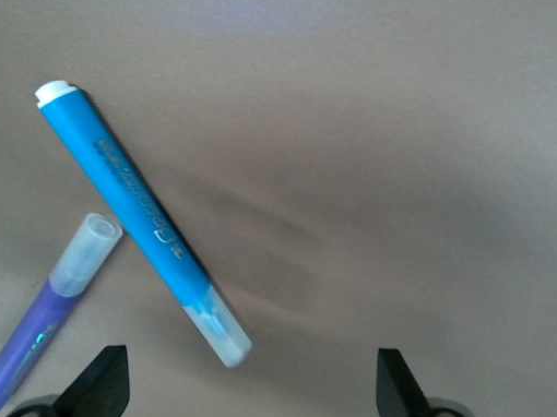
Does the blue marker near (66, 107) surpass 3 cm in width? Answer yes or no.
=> No.
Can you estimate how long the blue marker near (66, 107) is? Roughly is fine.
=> Approximately 13 cm.
